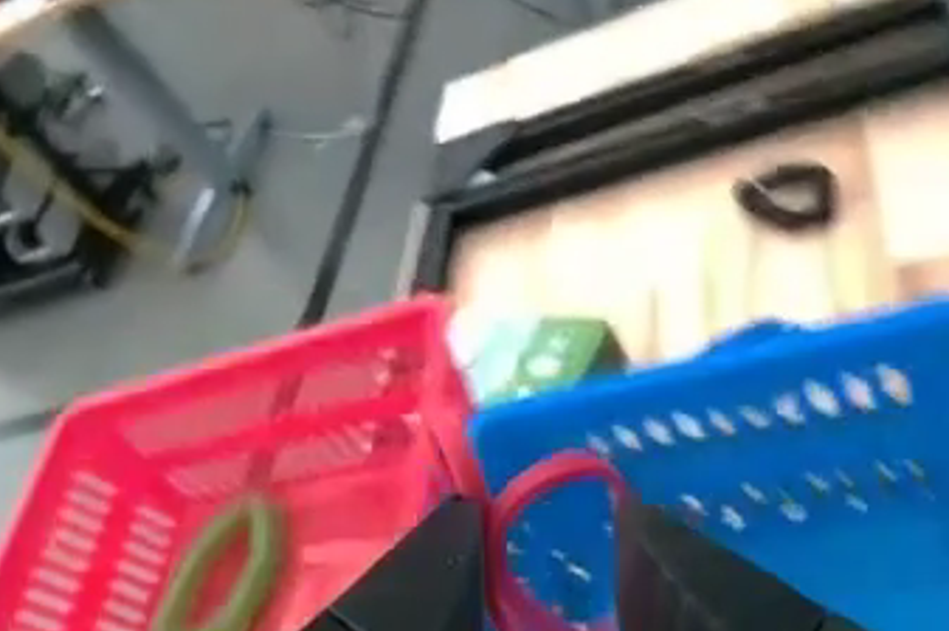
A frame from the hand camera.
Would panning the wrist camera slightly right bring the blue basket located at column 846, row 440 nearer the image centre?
yes

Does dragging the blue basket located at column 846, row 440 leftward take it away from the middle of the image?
no

